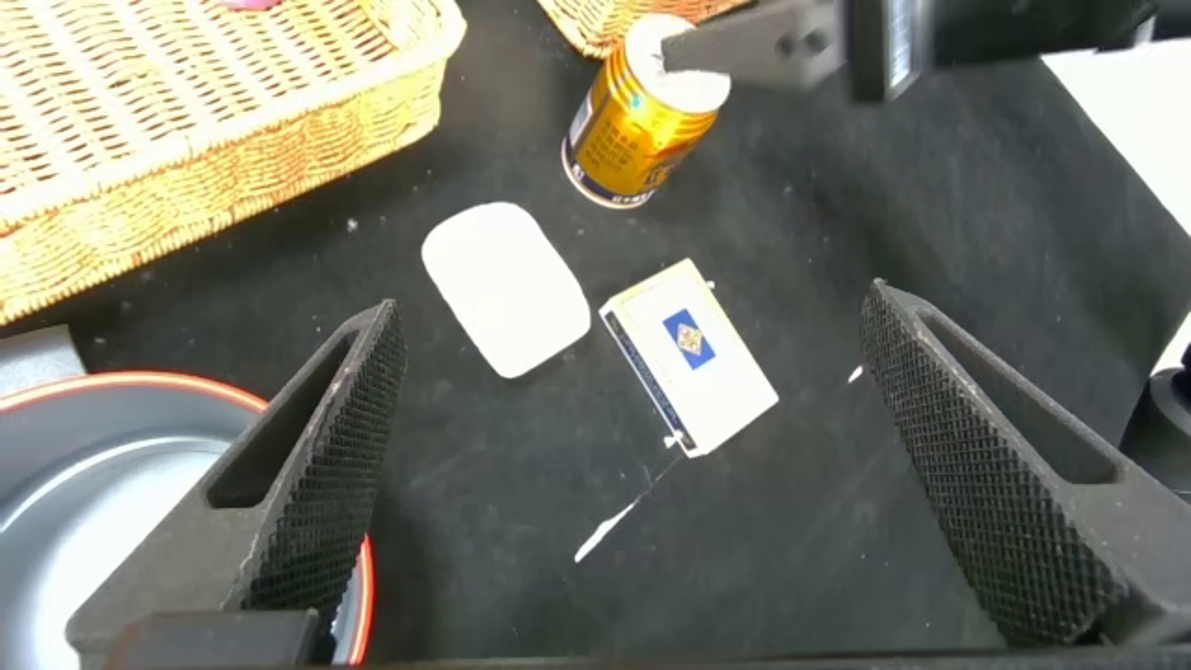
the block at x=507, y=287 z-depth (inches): 11.8
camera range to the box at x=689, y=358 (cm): 32.4
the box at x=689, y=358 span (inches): 3.7
